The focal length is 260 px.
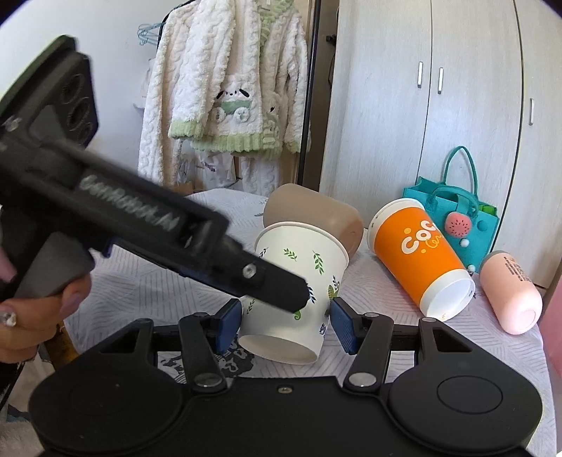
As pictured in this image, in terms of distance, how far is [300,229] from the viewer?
156mm

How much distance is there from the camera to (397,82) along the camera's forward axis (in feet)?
2.301

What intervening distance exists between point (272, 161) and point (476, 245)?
2.643 ft

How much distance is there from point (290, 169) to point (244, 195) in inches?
26.70

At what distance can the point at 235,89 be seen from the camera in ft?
2.132

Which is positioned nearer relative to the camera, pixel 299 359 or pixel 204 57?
pixel 299 359

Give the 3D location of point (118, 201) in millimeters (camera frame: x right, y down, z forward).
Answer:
(-47, -13, 63)

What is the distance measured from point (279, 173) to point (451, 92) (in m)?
0.753

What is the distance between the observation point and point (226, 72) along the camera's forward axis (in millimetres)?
622

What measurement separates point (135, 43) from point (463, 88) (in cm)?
150.1

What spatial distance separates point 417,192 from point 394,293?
19.63 inches

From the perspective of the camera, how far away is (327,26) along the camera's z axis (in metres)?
0.927

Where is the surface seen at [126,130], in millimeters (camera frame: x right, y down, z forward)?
(-868, -635, 1151)

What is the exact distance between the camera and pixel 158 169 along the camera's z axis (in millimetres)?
847

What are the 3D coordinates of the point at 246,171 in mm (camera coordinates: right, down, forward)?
(-151, -303, 1037)

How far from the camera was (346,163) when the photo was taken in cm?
90.2

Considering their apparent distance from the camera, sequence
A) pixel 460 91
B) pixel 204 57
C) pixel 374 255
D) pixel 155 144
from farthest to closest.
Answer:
pixel 155 144, pixel 460 91, pixel 204 57, pixel 374 255

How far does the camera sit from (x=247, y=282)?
10.6 cm

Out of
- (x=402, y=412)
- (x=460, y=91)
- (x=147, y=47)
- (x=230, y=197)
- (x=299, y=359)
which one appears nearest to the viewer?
(x=402, y=412)

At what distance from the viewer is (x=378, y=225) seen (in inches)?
11.67

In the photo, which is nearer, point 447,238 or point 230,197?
point 230,197

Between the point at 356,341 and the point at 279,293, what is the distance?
0.132 ft
